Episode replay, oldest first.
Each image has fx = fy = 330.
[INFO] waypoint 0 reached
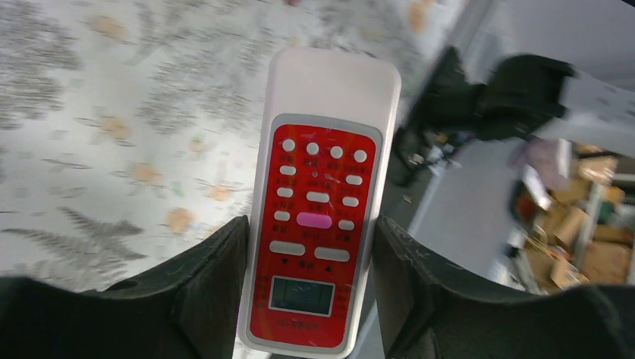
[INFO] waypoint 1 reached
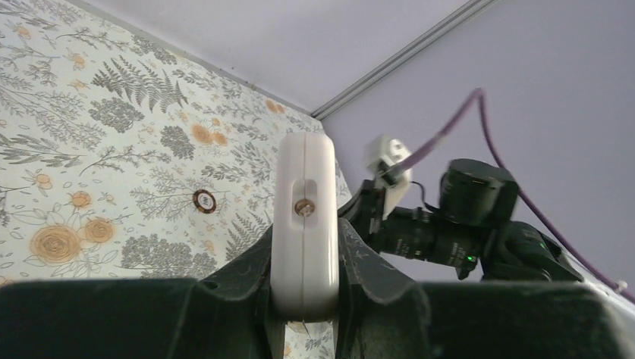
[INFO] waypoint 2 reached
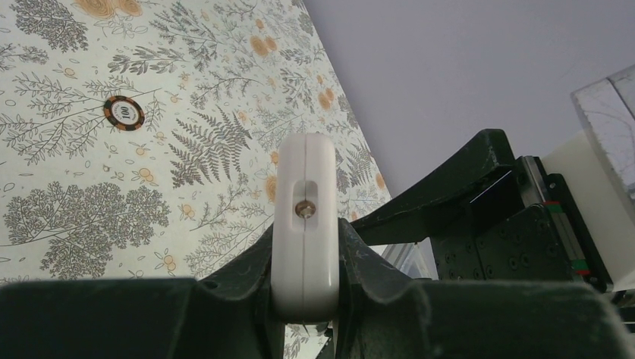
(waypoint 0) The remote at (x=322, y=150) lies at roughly one hundred twenty-nine millimetres from the camera.
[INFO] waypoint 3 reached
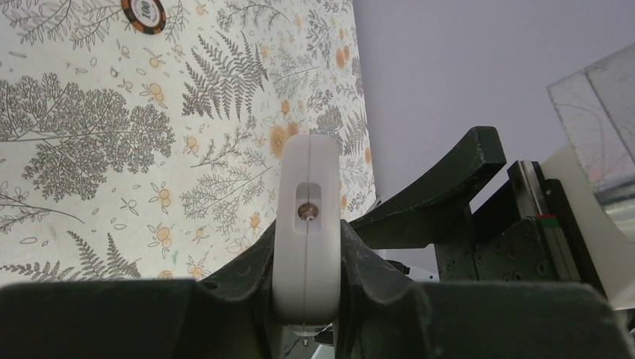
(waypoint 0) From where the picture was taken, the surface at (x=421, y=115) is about four hundred thirty-three millimetres away.
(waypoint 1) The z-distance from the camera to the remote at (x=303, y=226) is eighty-eight millimetres.
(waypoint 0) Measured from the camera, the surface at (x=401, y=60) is four hundred three millimetres away.
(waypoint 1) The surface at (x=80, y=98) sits four hundred eight millimetres from the camera.
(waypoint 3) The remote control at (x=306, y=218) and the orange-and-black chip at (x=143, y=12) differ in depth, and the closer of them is the remote control.
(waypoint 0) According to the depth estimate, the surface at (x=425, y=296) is seventy-five millimetres from the camera.
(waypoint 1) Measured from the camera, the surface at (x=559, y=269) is three hundred twenty-four millimetres away.
